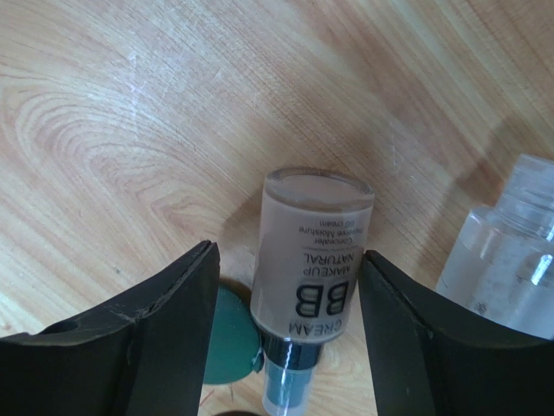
Estimate the distance between the camera and the point at (94, 391). Measure in centimeters.
5.9 cm

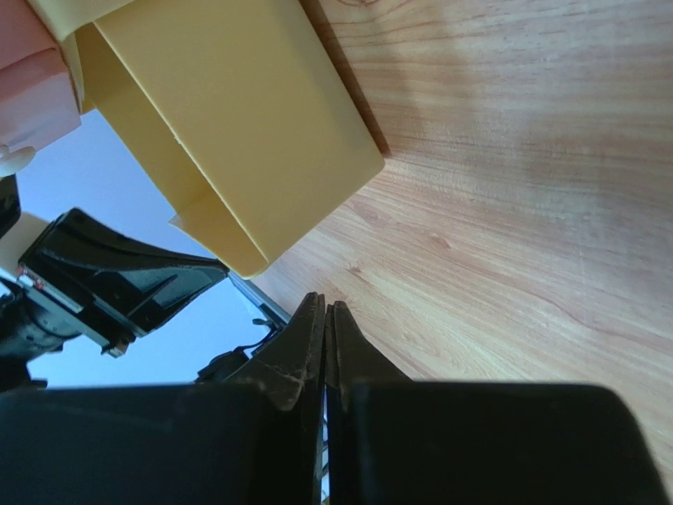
Estimate the distance between the camera and the point at (483, 423). Measure in centimeters.
3.2 cm

